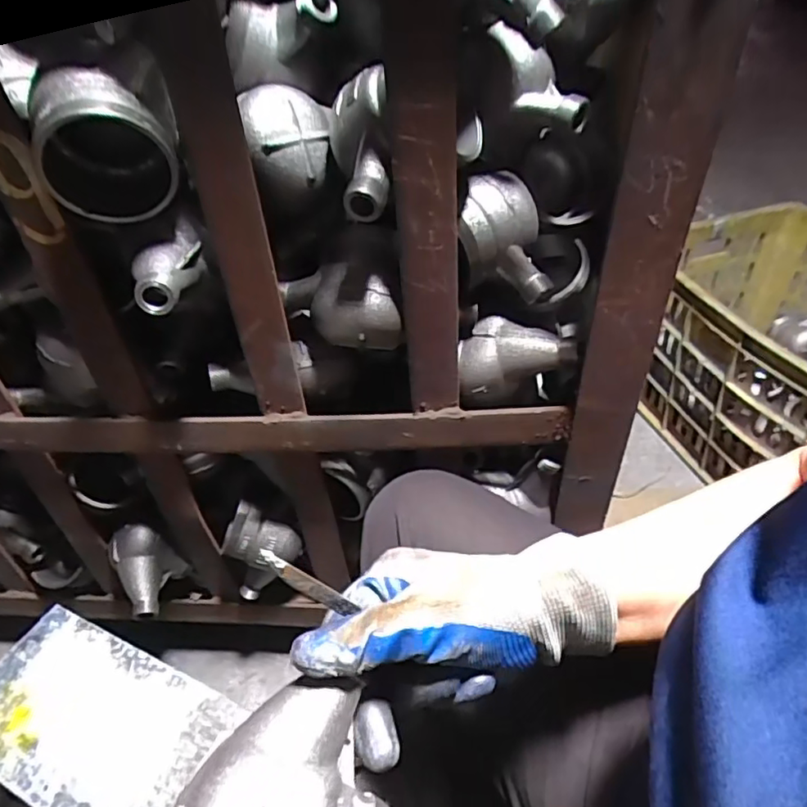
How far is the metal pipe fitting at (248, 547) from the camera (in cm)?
64.6
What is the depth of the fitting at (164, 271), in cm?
39.5
